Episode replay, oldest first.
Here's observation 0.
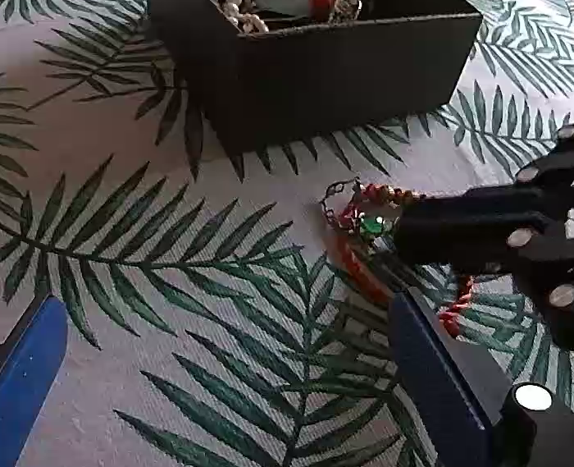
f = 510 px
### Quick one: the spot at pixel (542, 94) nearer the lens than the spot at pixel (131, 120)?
No.

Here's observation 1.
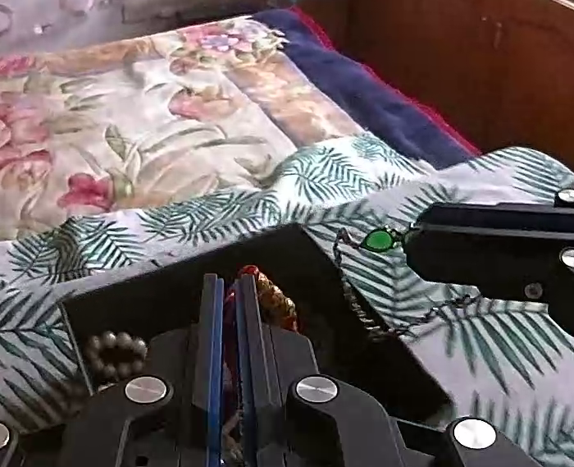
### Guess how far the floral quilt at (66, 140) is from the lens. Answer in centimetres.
87.2

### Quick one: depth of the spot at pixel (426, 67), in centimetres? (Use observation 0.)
21.6

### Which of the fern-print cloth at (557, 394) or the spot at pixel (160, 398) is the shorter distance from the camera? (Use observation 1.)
spot at pixel (160, 398)

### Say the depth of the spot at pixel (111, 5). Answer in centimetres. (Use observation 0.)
26.7

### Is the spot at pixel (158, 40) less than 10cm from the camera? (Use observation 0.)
No.

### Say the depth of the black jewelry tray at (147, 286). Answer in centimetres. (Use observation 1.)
23.2

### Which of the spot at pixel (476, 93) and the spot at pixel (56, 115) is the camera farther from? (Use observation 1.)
spot at pixel (476, 93)

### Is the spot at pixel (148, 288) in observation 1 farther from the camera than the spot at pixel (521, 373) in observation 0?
Yes.

